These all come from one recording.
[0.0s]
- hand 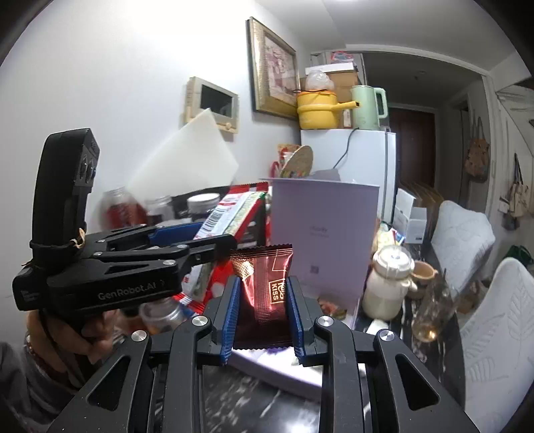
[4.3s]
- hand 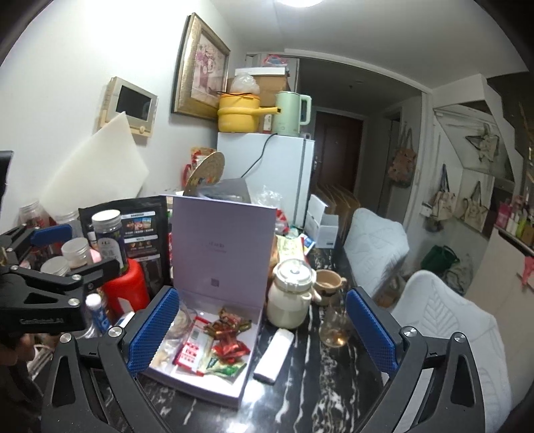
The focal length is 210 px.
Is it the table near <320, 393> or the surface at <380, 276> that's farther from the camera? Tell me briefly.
The surface at <380, 276>, by depth.
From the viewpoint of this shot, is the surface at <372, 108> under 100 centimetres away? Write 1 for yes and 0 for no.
0
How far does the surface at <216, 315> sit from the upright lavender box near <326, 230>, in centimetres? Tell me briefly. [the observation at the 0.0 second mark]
About 33.8 centimetres, straight-line.
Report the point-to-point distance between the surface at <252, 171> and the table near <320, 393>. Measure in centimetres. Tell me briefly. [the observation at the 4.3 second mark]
Around 97.3 centimetres, point to point.
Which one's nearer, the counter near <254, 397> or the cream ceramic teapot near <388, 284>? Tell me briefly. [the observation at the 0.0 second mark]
The counter is nearer.
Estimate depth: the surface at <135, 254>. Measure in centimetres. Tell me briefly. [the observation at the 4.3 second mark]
Its depth is about 39.9 centimetres.
